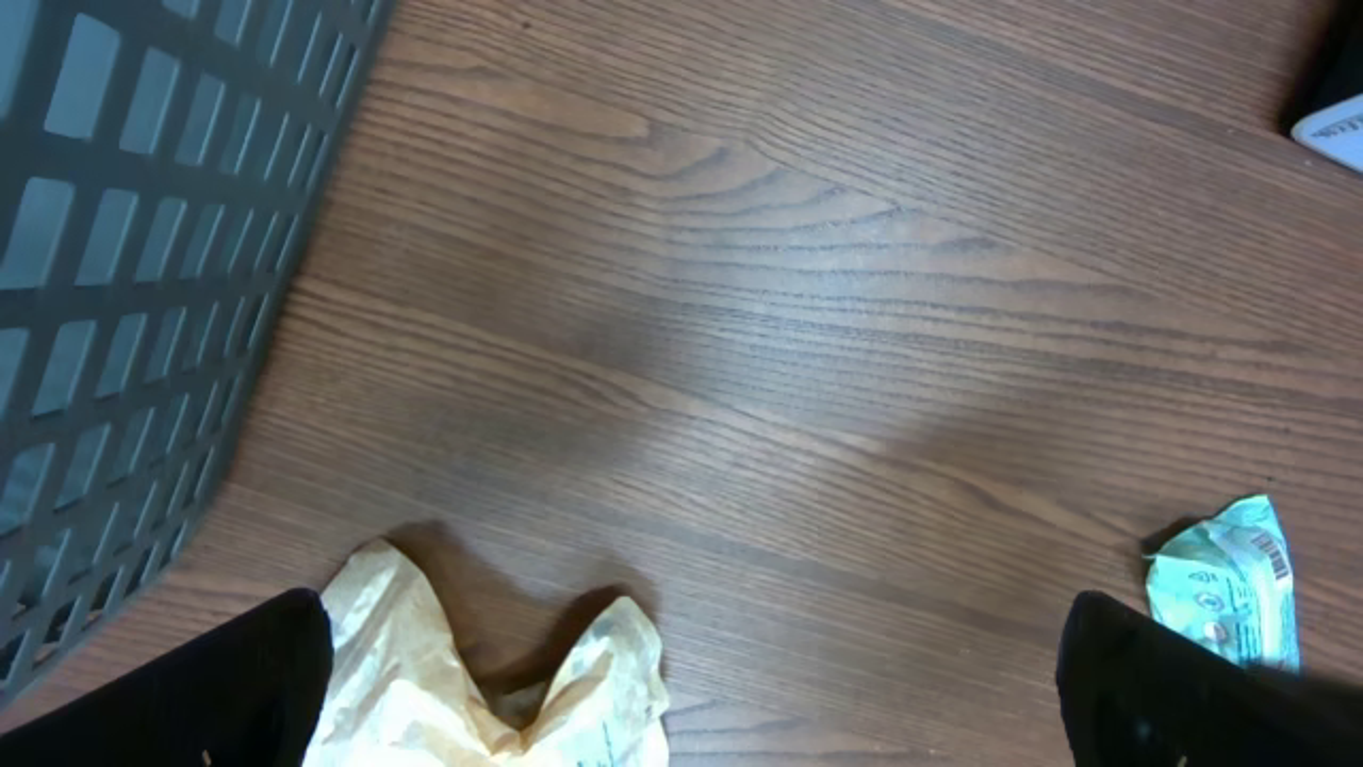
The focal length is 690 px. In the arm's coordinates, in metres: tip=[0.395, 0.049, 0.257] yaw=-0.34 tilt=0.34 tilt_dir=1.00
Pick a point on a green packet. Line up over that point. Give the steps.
Green packet: at (1219, 584)
Where the gripper would land: (645, 387)
Offset right in the image ≈ 0.317 m
Offset up in the image ≈ -0.110 m
Image right, in the arm's axes = (cos(yaw), sin(yaw)) = (cos(-0.34), sin(-0.34)) = (0.943, -0.333)
Image up, in the arm's axes = (-sin(yaw), cos(yaw)) = (0.333, 0.943)
Move = offset right × image right + offset up × image up = 0.317 × (0.943, -0.333) + (-0.110) × (0.333, 0.943) = (0.262, -0.209) m
New position = tip + move = (0.395, 0.049) + (0.262, -0.209) = (0.657, -0.160) m
Distance to move = √(0.262² + (-0.209)²) = 0.335 m
Lined up already (within 0.02 m)? 0.335 ≥ 0.02, so no
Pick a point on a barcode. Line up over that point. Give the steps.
Barcode: at (1261, 540)
Where the gripper would land: (645, 387)
Offset right in the image ≈ 0.343 m
Offset up in the image ≈ -0.086 m
Image right, in the arm's axes = (cos(yaw), sin(yaw)) = (cos(-0.34), sin(-0.34)) = (0.943, -0.333)
Image up, in the arm's axes = (-sin(yaw), cos(yaw)) = (0.333, 0.943)
Move = offset right × image right + offset up × image up = 0.343 × (0.943, -0.333) + (-0.086) × (0.333, 0.943) = (0.295, -0.195) m
New position = tip + move = (0.395, 0.049) + (0.295, -0.195) = (0.690, -0.146) m
Distance to move = √(0.295² + (-0.195)²) = 0.354 m
Lined up already (within 0.02 m)? 0.354 ≥ 0.02, so no
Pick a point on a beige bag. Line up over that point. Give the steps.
Beige bag: at (405, 712)
Where the gripper would land: (645, 387)
Offset right in the image ≈ -0.109 m
Offset up in the image ≈ -0.141 m
Image right, in the arm's axes = (cos(yaw), sin(yaw)) = (cos(-0.34), sin(-0.34)) = (0.943, -0.333)
Image up, in the arm's axes = (-sin(yaw), cos(yaw)) = (0.333, 0.943)
Move = offset right × image right + offset up × image up = -0.109 × (0.943, -0.333) + (-0.141) × (0.333, 0.943) = (-0.150, -0.097) m
New position = tip + move = (0.395, 0.049) + (-0.150, -0.097) = (0.245, -0.048) m
Distance to move = √((-0.150)² + (-0.097)²) = 0.179 m
Lined up already (within 0.02 m)? 0.179 ≥ 0.02, so no
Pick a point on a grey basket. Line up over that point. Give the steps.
Grey basket: at (177, 99)
Where the gripper would land: (645, 387)
Offset right in the image ≈ -0.128 m
Offset up in the image ≈ 0.098 m
Image right, in the arm's axes = (cos(yaw), sin(yaw)) = (cos(-0.34), sin(-0.34)) = (0.943, -0.333)
Image up, in the arm's axes = (-sin(yaw), cos(yaw)) = (0.333, 0.943)
Move = offset right × image right + offset up × image up = -0.128 × (0.943, -0.333) + 0.098 × (0.333, 0.943) = (-0.088, 0.135) m
New position = tip + move = (0.395, 0.049) + (-0.088, 0.135) = (0.307, 0.184) m
Distance to move = √((-0.088)² + 0.135²) = 0.161 m
Lined up already (within 0.02 m)? 0.161 ≥ 0.02, so no
